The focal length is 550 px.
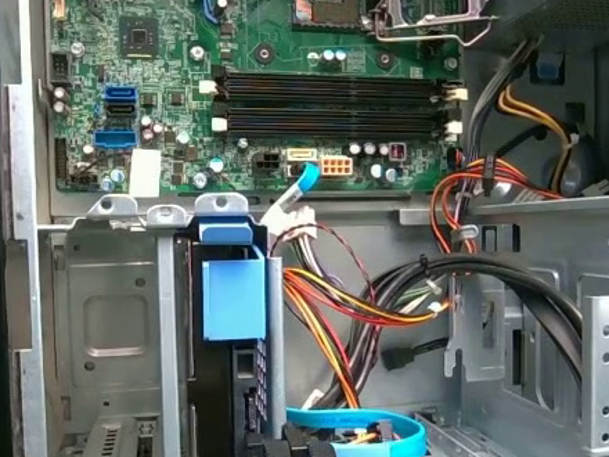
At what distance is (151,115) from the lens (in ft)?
1.004

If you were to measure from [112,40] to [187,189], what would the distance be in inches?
3.61

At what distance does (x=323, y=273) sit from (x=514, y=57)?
0.183 meters

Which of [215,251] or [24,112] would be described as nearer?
[24,112]

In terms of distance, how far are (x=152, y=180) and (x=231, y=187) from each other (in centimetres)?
7.5

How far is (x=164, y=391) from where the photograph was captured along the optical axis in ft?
0.577

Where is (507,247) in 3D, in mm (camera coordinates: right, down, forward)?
(133, 13, 369)

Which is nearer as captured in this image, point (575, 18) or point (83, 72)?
point (83, 72)

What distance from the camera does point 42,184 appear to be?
11.16 inches

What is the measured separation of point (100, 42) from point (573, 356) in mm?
286

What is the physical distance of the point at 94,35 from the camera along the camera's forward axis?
299 millimetres

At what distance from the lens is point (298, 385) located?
0.336 m

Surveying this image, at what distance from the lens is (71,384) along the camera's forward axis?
0.307 meters

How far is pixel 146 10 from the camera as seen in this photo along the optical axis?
0.307 m

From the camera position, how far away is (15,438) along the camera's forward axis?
0.148 metres

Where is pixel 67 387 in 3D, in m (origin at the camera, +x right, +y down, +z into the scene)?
(-0.139, 0.093, 0.307)

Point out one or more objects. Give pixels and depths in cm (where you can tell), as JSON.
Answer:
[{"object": "light-blue flat cable", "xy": [408, 445]}, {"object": "disk", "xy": [233, 377], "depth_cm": 18.3}]

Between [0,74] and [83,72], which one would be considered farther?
[83,72]
